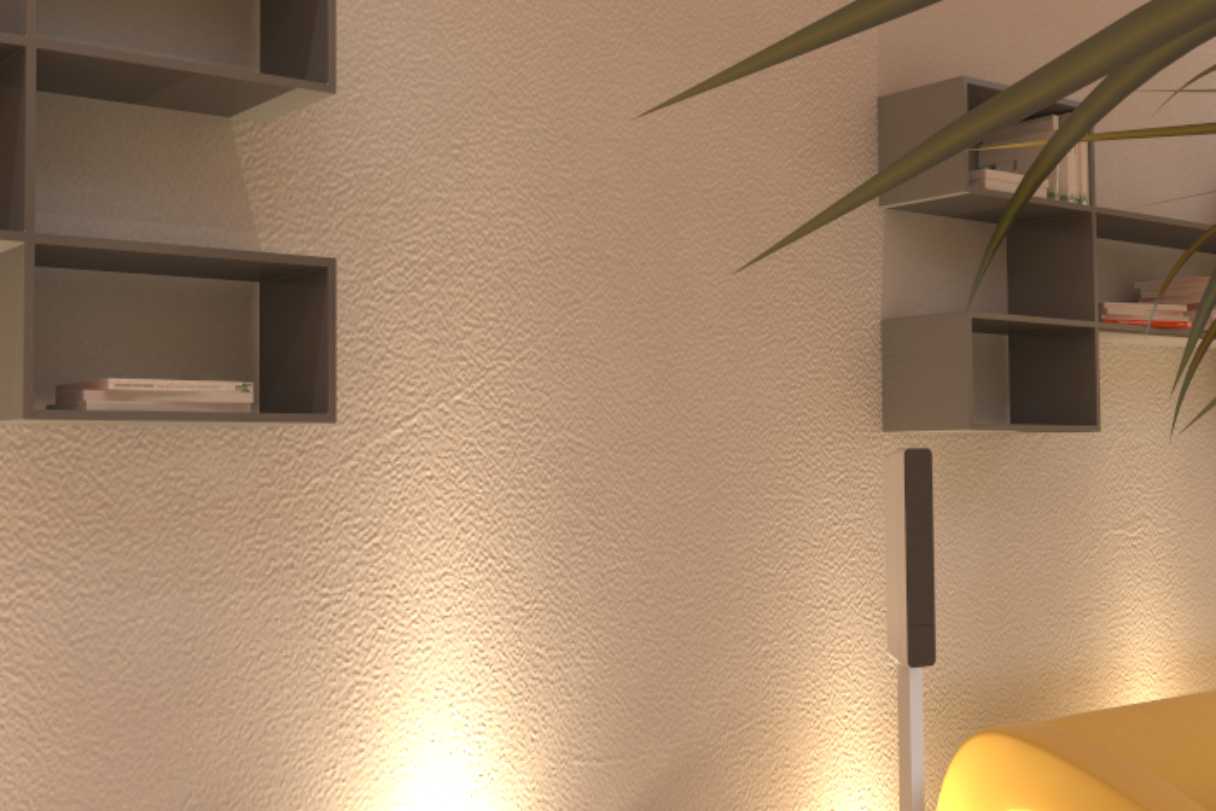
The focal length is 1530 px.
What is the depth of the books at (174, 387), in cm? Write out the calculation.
Endpoints: (72, 385), (254, 390)
Real size ≈ 28.3 cm
Size in the image = √((254 - 72)² + (390 - 385)²) = 182 px
Distance = focal length · real size / size in the image = 1530 · 28.3 / 182 = 237.9 cm
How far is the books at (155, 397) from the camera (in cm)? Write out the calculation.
Endpoints: (57, 396), (254, 398)
Real size ≈ 30.4 cm
Size in the image = √((254 - 57)² + (398 - 396)²) = 197 px
Distance = focal length · real size / size in the image = 1530 · 30.4 / 197 = 236.1 cm
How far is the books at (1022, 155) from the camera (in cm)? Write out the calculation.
Endpoints: (977, 169), (1060, 169)
Real size ≈ 20.0 cm
Size in the image = 1060 - 977 = 83 px
Distance = focal length · real size / size in the image = 1530 · 20.0 / 83 = 368.7 cm
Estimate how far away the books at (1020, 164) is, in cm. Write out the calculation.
Endpoints: (971, 174), (1059, 175)
Real size ≈ 21.2 cm
Size in the image = √((1059 - 971)² + (175 - 174)²) = 88 px
Distance = focal length · real size / size in the image = 1530 · 21.2 / 88 = 368.6 cm
